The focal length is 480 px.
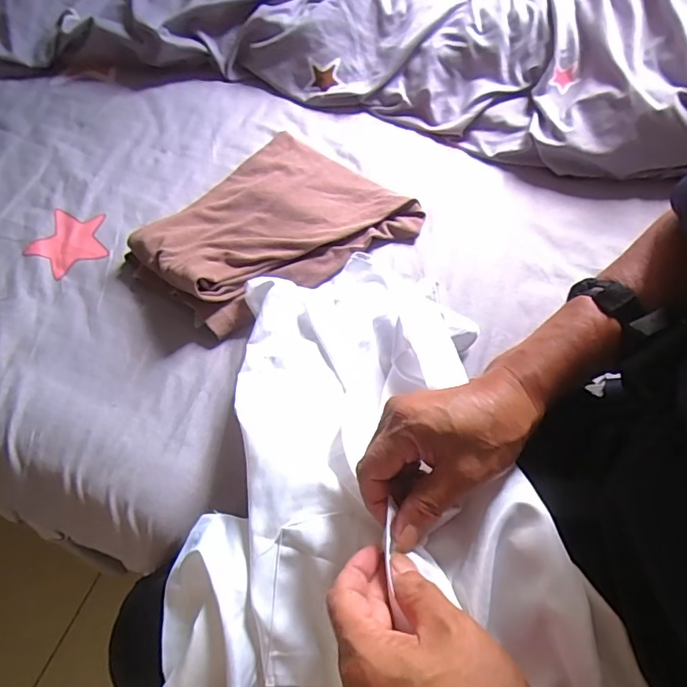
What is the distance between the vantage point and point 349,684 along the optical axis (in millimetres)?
231

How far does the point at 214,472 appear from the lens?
49.7 centimetres

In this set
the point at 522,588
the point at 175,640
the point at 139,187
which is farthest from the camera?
the point at 139,187

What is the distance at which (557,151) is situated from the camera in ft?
2.199

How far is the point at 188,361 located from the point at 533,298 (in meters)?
0.418

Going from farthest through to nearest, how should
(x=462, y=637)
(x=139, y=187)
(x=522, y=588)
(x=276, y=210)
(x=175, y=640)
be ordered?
(x=139, y=187) → (x=276, y=210) → (x=175, y=640) → (x=522, y=588) → (x=462, y=637)

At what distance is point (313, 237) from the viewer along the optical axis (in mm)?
609

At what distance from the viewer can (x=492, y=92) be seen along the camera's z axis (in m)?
0.726

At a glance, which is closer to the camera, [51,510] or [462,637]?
[462,637]

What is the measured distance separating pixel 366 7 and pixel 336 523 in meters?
0.782

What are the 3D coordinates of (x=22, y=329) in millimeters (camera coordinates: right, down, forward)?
(-393, -18, 585)

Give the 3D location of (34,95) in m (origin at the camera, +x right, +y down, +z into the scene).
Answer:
(-0.523, -0.420, 0.809)

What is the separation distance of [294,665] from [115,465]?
0.280 metres

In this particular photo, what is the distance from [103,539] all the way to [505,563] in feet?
1.363

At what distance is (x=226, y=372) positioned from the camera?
545 mm

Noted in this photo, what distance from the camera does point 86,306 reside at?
0.602 m

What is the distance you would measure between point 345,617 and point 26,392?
46.9 cm

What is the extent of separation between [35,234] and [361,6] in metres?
0.600

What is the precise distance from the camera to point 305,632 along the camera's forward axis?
13.25 inches

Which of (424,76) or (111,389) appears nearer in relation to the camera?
(111,389)

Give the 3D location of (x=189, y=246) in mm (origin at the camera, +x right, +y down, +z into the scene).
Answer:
(-191, -121, 595)

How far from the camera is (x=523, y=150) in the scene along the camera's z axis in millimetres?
696

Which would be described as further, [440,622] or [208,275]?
[208,275]
